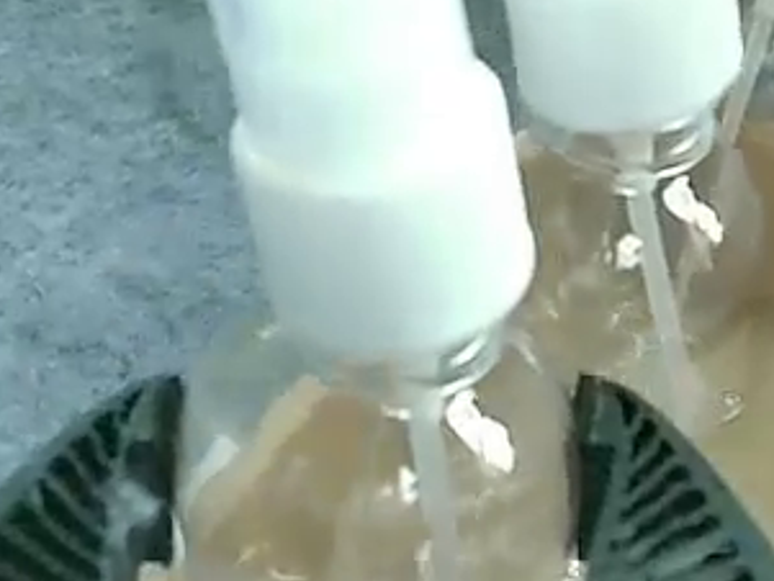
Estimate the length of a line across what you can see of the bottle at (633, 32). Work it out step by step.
True size ≈ 2.3 cm
Edge pixels: (514, 42), (739, 24)
Size in pixels = sqrt((739 - 514)^2 + (42 - 24)^2) = 226 px
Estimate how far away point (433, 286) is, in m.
0.089
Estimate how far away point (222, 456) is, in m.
0.105
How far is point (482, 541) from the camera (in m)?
0.108
